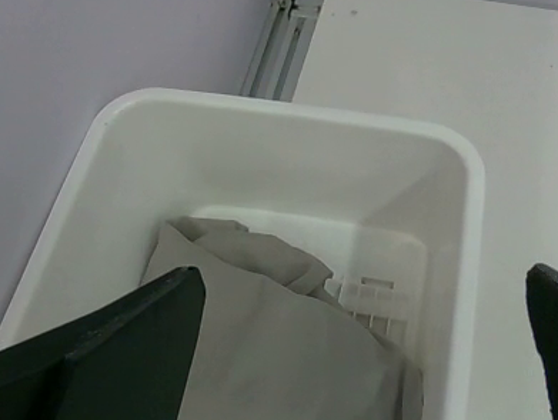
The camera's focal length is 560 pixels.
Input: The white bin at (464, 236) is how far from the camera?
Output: I'd say 33.3 cm.
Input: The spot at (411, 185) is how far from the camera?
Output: I'd say 42.4 cm.
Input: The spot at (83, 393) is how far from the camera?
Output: I'd say 9.4 cm.
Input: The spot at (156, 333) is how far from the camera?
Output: I'd say 12.3 cm.
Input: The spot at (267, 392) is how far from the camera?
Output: I'd say 38.3 cm.
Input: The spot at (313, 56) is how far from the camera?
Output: I'd say 63.0 cm.
